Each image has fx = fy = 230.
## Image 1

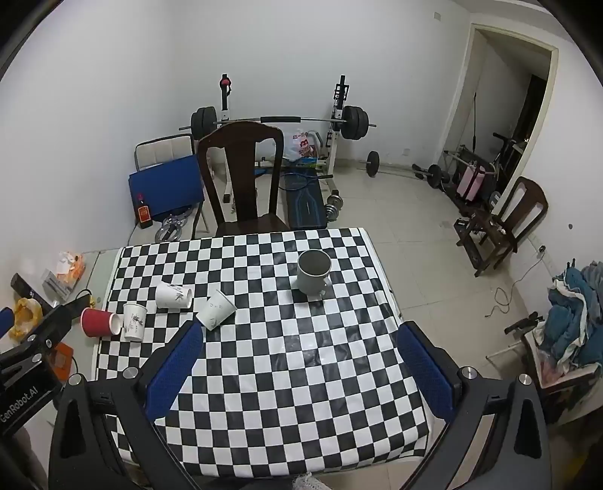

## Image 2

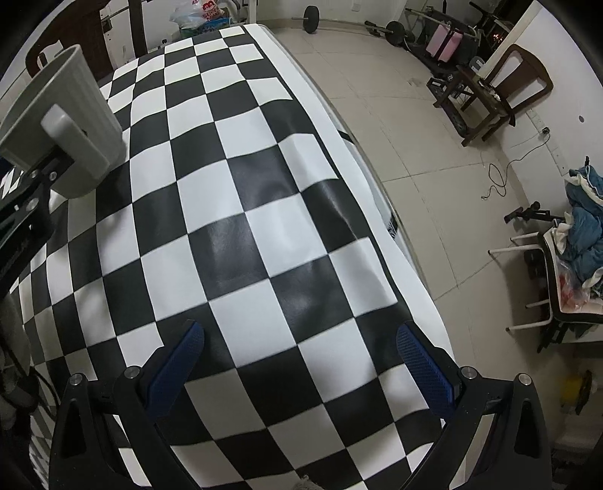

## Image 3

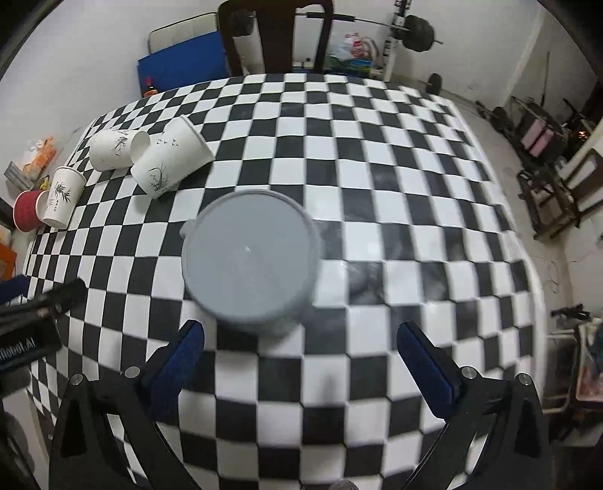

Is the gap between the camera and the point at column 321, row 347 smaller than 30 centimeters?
yes
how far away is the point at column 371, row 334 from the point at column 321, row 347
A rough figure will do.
4 centimeters
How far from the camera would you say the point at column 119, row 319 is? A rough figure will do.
15 centimeters
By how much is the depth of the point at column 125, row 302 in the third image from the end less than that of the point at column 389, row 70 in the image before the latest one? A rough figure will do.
64 centimeters
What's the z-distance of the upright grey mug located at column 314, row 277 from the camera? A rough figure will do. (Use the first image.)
52 centimeters
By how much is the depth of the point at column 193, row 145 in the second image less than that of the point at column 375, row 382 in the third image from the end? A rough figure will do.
31 centimeters
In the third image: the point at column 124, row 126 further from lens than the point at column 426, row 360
yes
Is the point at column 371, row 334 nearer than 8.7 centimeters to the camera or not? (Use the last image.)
no
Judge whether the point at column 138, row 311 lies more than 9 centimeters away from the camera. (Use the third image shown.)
yes
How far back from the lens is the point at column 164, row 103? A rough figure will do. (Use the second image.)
15 centimeters
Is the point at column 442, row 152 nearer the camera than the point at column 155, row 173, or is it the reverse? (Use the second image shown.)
the point at column 155, row 173
